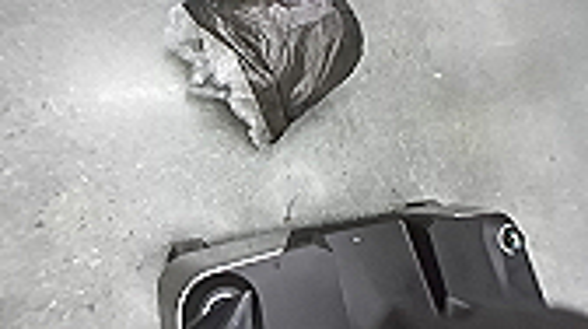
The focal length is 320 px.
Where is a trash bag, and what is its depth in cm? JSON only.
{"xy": [271, 50], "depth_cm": 60.3}
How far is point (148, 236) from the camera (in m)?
0.655
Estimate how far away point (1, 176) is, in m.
0.580
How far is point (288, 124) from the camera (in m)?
0.718
